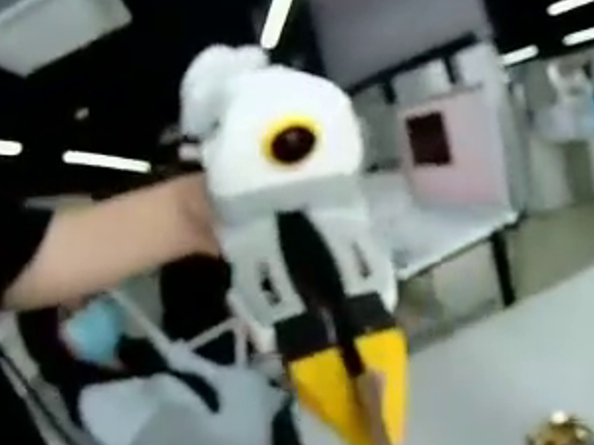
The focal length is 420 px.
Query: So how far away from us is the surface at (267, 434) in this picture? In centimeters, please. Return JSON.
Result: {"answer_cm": 69.2}
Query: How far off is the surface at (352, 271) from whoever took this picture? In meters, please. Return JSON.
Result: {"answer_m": 0.196}
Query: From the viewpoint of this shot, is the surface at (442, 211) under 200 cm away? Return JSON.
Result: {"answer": true}
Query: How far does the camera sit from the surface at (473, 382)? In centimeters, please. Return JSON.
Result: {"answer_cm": 47.6}
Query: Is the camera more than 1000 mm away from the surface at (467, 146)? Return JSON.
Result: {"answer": false}
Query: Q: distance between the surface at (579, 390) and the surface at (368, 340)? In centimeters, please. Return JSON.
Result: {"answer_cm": 37.7}
